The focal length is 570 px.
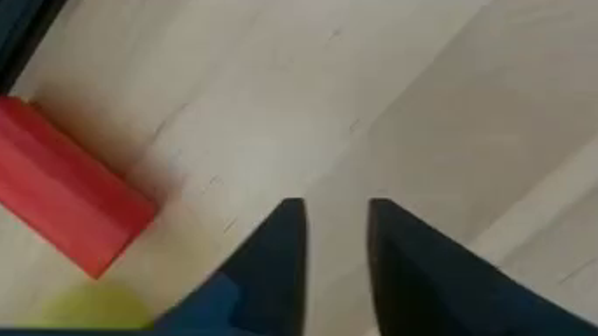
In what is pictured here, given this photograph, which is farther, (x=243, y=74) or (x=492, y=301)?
(x=243, y=74)

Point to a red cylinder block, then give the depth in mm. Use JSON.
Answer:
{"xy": [49, 188], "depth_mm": 172}

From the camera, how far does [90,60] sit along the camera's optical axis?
178 millimetres

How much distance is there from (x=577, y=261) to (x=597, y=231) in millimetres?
10

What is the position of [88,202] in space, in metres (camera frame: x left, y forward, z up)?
(0.066, 0.174, -0.010)

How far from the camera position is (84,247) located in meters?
0.175

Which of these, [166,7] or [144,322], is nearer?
[166,7]

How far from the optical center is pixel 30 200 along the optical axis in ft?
0.564

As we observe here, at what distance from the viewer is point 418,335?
7.8cm

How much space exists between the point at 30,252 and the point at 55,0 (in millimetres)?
93

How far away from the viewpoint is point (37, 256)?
8.10 inches

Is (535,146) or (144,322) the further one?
(144,322)

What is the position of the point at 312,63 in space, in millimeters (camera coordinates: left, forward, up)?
(-4, 166, 31)

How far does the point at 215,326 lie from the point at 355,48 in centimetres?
11.6

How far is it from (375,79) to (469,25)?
0.030 metres

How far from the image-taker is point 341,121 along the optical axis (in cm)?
17.0

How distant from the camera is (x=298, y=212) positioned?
3.87 inches

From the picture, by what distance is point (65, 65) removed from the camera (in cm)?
18.0
